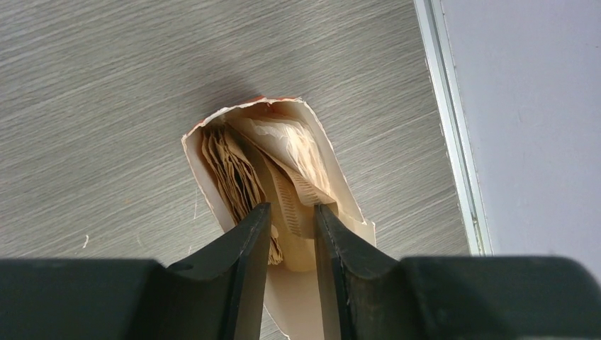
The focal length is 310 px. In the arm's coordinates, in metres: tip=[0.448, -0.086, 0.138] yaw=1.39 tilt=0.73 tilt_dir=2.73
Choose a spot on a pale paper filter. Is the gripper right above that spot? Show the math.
Pale paper filter: at (294, 188)
Spot straight below the gripper: (288, 207)
Error right in the picture ≈ 0.004 m
Error up in the picture ≈ 0.009 m
Picture right, in the arm's axes = (cos(yaw), sin(yaw)) = (cos(1.39), sin(1.39)) = (0.180, 0.984)
Picture up, in the arm's axes = (-sin(yaw), cos(yaw)) = (-0.984, 0.180)
Move = error right × picture right + error up × picture up = 0.004 × (0.180, 0.984) + 0.009 × (-0.984, 0.180) = (-0.008, 0.006) m
Goal = tip + move = (0.448, -0.086) + (-0.008, 0.006) = (0.440, -0.080) m
Distance to move = √((-0.008)² + 0.006²) = 0.010 m
Lined up (within 0.02 m)? 0.010 < 0.02, so yes
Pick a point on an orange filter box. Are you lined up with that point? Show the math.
Orange filter box: at (200, 166)
Spot straight below the gripper: (288, 207)
Error right in the picture ≈ -0.043 m
Error up in the picture ≈ 0.022 m
Picture right, in the arm's axes = (cos(yaw), sin(yaw)) = (cos(1.39), sin(1.39)) = (0.180, 0.984)
Picture up, in the arm's axes = (-sin(yaw), cos(yaw)) = (-0.984, 0.180)
Move = error right × picture right + error up × picture up = -0.043 × (0.180, 0.984) + 0.022 × (-0.984, 0.180) = (-0.029, -0.038) m
Goal = tip + move = (0.448, -0.086) + (-0.029, -0.038) = (0.419, -0.124) m
Distance to move = √((-0.029)² + (-0.038)²) = 0.048 m
Lined up (within 0.02 m)? 0.048 ≥ 0.02, so no
